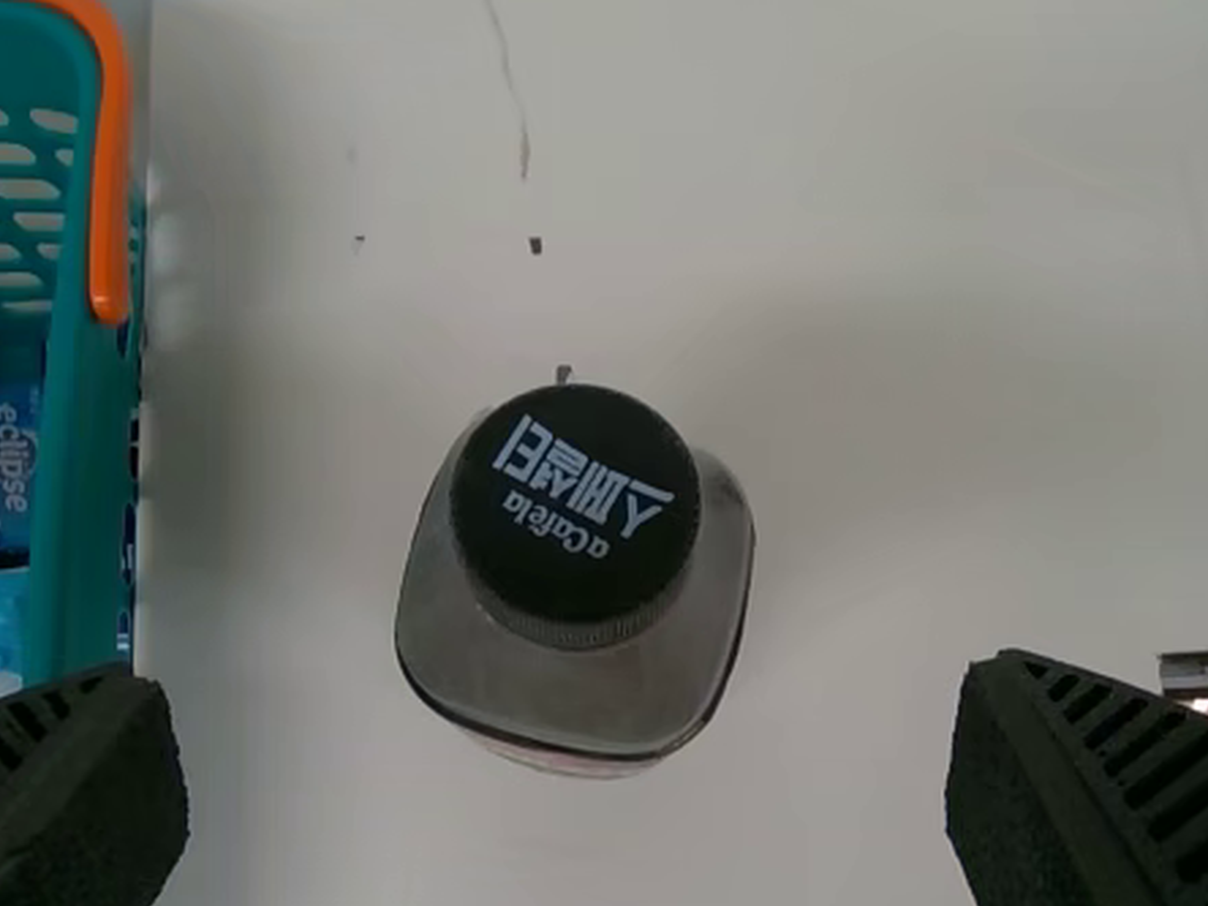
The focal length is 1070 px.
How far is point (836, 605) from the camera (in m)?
0.332
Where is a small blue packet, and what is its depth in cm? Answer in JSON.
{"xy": [1, 414], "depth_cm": 45.6}
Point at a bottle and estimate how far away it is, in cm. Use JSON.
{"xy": [580, 550], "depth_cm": 15.4}
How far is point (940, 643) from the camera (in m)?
0.331
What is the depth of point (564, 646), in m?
0.161
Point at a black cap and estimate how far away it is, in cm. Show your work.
Pixel: (575, 482)
Edges: (576, 384), (576, 646)
Size in pixels = 646 − 384 = 262 px
Actual size ≈ 3.9 cm
Distance = focal length × actual size ÷ size in pixels = 1070 × 3.9 ÷ 262 = 15.9 cm
